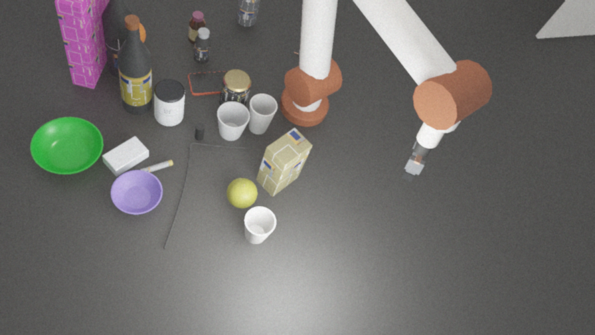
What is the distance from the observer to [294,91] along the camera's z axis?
1.379 m

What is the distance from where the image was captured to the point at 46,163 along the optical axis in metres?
1.214

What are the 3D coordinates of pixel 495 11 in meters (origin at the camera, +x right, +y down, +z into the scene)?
(0.732, -0.575, 1.916)

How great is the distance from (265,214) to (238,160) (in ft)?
0.649

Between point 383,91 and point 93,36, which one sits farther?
point 383,91

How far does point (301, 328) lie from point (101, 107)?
0.749 m

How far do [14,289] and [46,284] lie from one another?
61 millimetres

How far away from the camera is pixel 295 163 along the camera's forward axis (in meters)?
1.243

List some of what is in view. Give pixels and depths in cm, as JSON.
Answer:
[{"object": "can", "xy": [235, 87], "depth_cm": 133.3}, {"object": "cup", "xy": [259, 224], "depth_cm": 126.6}]

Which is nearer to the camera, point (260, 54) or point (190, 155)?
point (190, 155)

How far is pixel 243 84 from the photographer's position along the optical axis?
1.344 metres

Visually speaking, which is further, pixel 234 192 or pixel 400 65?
pixel 400 65

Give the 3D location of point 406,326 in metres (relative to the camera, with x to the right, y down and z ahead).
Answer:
(0.258, 0.376, 1.232)

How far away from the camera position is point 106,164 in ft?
4.127

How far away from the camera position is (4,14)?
1419 mm

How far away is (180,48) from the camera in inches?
58.93

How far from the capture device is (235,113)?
137.8 centimetres

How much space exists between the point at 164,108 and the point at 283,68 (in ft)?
1.366
